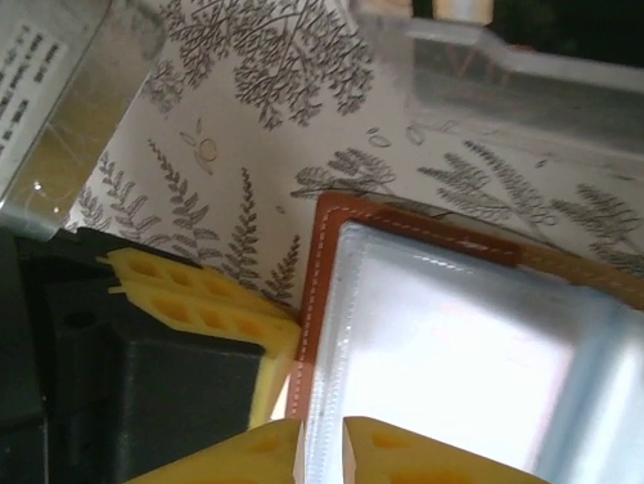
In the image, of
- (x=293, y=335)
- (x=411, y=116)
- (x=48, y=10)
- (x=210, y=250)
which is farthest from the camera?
(x=210, y=250)

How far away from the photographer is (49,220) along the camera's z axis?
0.08m

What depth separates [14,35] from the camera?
0.06 m

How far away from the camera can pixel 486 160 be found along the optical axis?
12.5 cm

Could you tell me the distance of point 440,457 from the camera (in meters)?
0.07

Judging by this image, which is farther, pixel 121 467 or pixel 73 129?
pixel 121 467

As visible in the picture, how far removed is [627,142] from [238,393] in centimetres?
10.6

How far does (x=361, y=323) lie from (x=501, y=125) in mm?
63

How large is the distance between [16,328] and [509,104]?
113 mm

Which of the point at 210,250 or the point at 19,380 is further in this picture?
the point at 210,250

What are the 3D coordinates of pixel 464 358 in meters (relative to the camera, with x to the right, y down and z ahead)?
(0.035, 0.029, 0.124)

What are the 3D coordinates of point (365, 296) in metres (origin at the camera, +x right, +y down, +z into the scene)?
(0.012, 0.015, 0.137)

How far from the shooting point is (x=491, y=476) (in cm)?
6.7

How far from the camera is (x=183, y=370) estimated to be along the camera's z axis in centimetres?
10.8

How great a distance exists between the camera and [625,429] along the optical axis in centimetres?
11.0

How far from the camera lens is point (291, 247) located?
0.525ft

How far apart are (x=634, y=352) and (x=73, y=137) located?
11.5cm

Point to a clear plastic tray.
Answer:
(571, 81)
